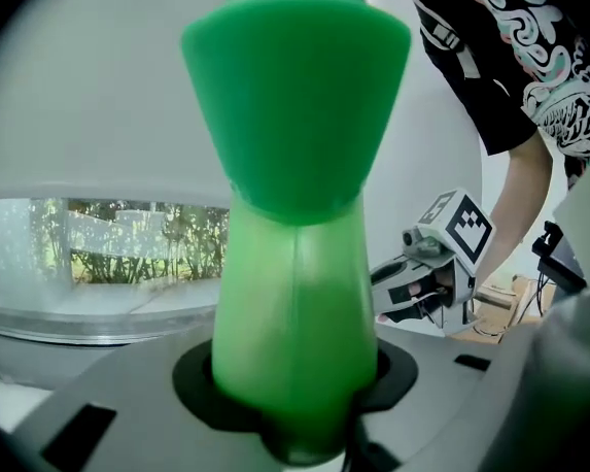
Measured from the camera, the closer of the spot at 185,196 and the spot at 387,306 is the spot at 387,306.
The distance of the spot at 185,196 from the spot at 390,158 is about 498 millimeters.
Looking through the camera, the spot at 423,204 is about 315 millimeters away.
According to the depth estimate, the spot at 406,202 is 346 millimeters from the camera.
